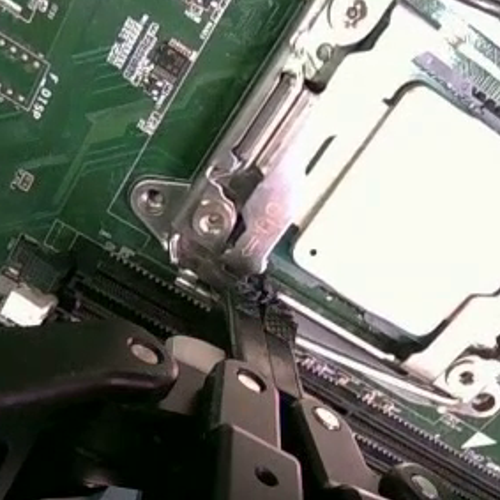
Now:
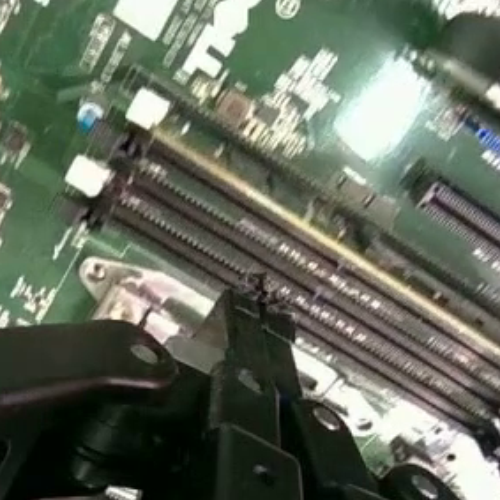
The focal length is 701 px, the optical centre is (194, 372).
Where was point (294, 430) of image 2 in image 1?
on the gripper
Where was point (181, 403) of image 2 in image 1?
on the gripper
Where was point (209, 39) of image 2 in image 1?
out of view
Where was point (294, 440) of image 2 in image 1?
on the gripper
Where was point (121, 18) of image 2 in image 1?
out of view
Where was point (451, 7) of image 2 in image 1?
out of view
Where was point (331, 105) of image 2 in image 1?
out of view
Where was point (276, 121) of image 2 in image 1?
out of view
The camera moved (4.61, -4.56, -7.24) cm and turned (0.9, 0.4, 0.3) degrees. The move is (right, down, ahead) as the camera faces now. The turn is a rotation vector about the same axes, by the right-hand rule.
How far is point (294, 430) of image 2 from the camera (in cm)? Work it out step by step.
Match in image 1: it moves with the camera, so can't triangulate
Depth by eye ≈ 12.0 cm
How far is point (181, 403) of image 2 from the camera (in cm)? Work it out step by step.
Match in image 1: it moves with the camera, so can't triangulate
Depth by eye ≈ 11.4 cm
